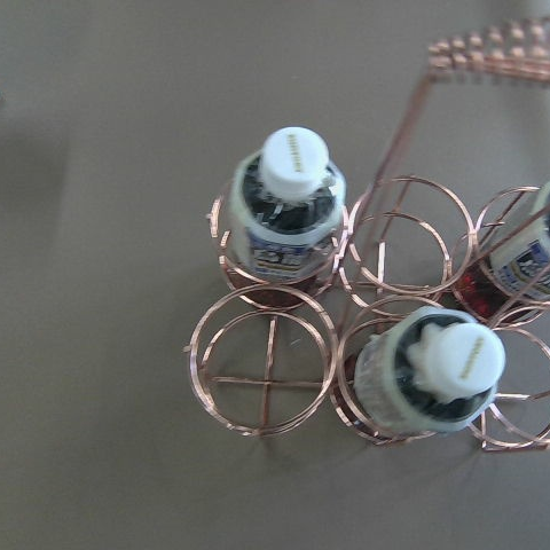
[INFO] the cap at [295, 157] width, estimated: 1.3 inches.
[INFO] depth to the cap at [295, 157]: 10.7 inches.
